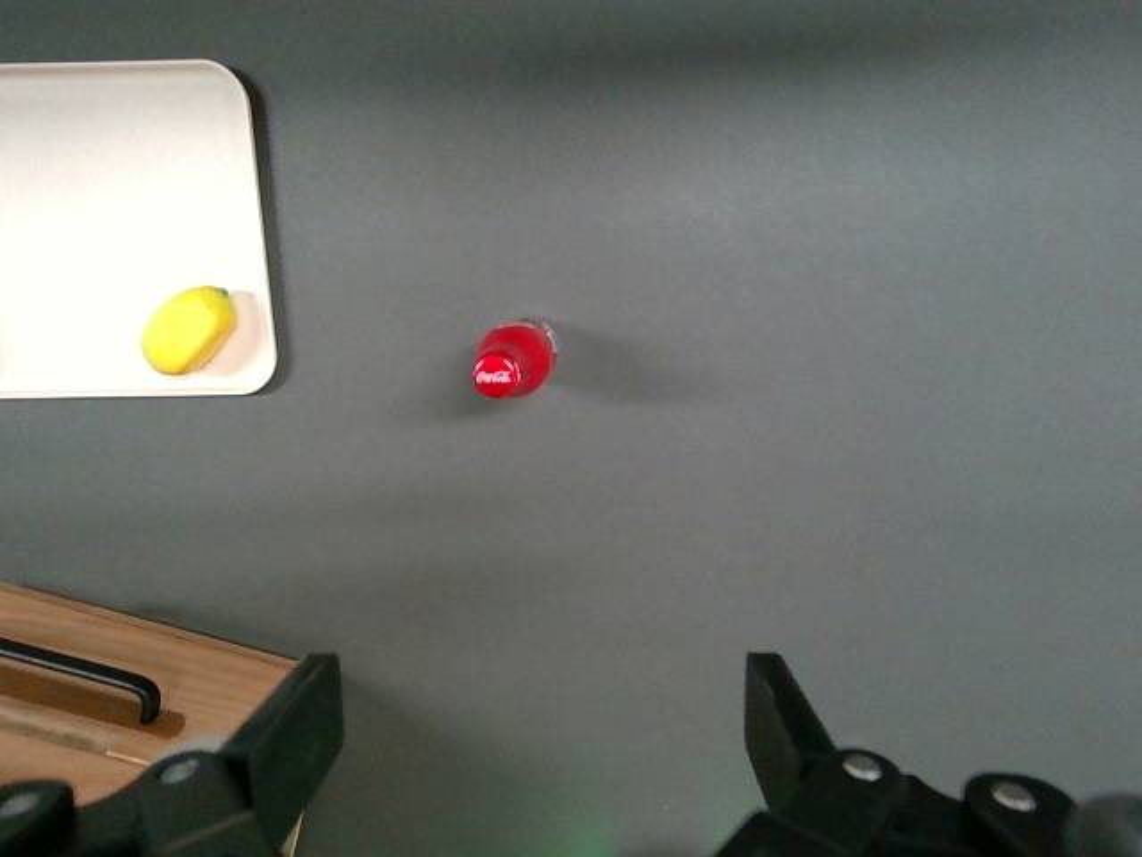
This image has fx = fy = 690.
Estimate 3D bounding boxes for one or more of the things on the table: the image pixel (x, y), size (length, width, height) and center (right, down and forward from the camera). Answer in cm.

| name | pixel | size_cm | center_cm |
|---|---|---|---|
| red coca-cola bottle | [514, 359] | [4.4, 4.0, 18.8] | [-3.3, -5.5, 49.2] |

